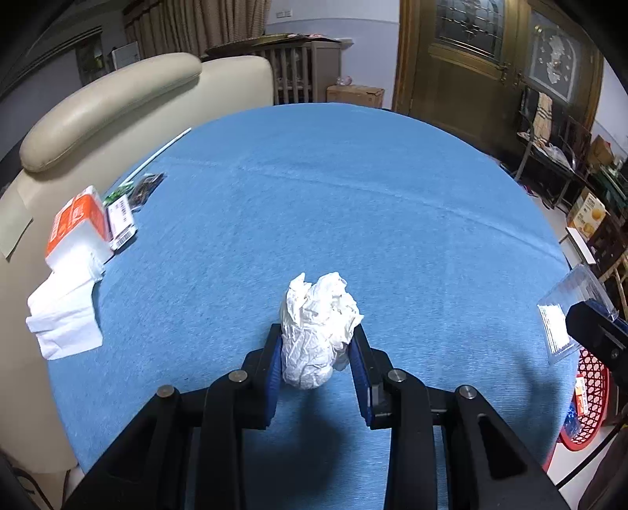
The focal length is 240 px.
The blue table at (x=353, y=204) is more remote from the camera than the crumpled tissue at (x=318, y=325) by 18 cm.
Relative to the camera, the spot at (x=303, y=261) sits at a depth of 22 cm.
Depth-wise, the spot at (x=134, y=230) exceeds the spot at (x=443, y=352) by 8 cm.
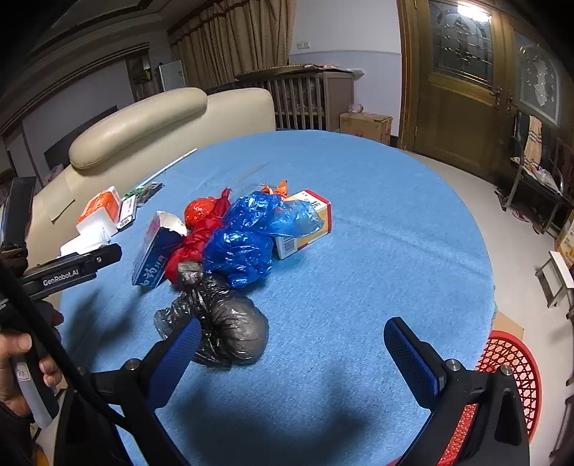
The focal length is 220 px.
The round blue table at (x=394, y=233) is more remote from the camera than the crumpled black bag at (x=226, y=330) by 11 cm.
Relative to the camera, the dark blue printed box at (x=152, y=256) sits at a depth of 23 cm.
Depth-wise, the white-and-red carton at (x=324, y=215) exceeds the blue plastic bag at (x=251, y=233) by 5 cm.
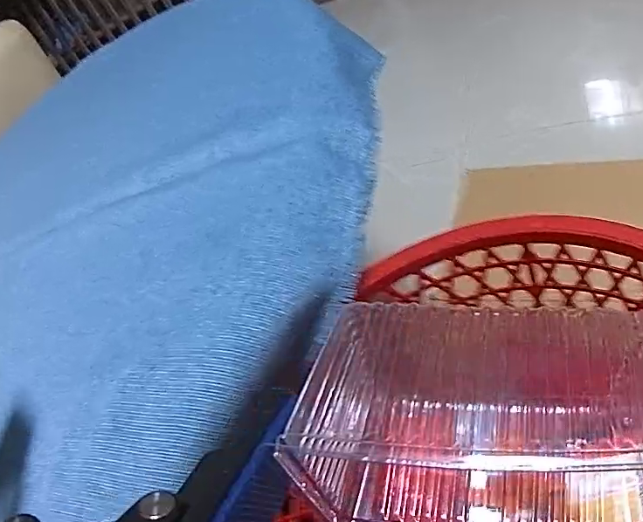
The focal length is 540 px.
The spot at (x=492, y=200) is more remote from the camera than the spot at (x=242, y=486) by 33 cm.
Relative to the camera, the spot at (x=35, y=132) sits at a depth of 64 cm.
